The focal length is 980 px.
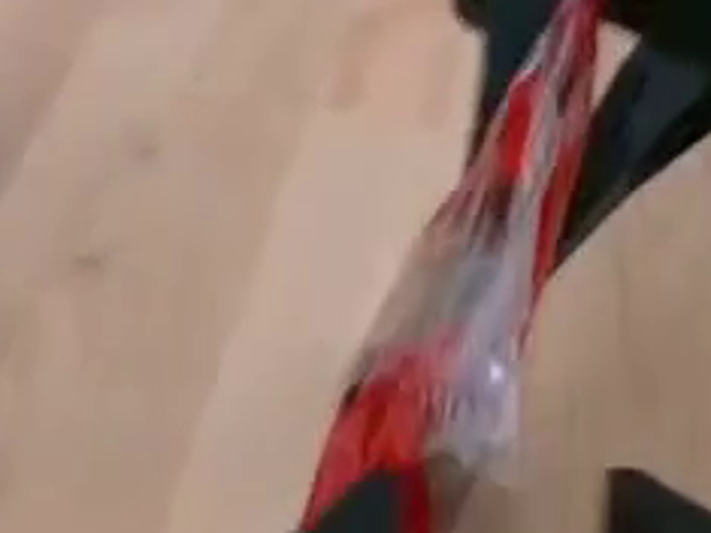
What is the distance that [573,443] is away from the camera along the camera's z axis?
0.280 metres

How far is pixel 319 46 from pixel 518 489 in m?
0.191

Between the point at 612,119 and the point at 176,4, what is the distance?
0.839ft

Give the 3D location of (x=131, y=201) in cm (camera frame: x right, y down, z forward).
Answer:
(-7.5, -2.1, 34.2)

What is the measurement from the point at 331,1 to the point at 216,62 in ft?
0.174

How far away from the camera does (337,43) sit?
38.2cm

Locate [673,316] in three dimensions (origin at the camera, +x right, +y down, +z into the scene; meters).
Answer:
(0.100, 0.016, 0.304)

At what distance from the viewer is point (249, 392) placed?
0.973 feet

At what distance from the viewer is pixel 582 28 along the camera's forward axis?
0.583ft

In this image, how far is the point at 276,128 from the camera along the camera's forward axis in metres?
0.359

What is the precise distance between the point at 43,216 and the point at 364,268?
0.363 feet

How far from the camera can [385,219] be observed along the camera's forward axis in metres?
0.332

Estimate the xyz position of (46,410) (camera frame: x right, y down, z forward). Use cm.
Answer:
(-9.2, 4.3, 29.7)

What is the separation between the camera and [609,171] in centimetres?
18.3

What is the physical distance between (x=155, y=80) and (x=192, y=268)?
0.088 meters

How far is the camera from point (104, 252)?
0.330m

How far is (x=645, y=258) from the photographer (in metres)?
0.317

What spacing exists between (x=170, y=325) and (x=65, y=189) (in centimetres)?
7.0
